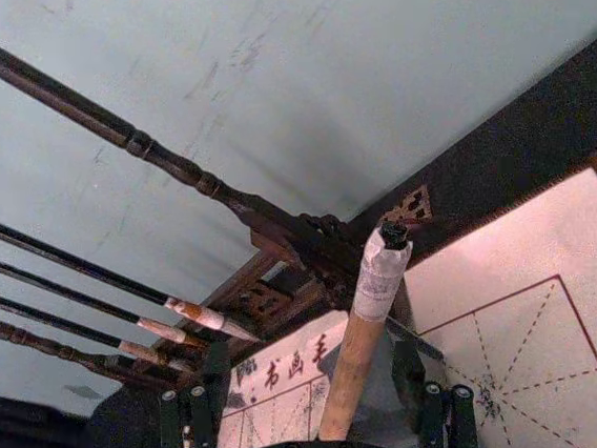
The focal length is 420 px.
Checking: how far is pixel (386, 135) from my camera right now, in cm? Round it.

33 cm

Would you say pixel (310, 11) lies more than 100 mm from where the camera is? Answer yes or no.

Yes

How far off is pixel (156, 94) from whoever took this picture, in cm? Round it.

31 cm

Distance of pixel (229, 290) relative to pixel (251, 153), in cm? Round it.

12 cm

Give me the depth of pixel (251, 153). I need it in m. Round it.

0.35 m

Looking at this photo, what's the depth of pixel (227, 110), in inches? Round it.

13 in

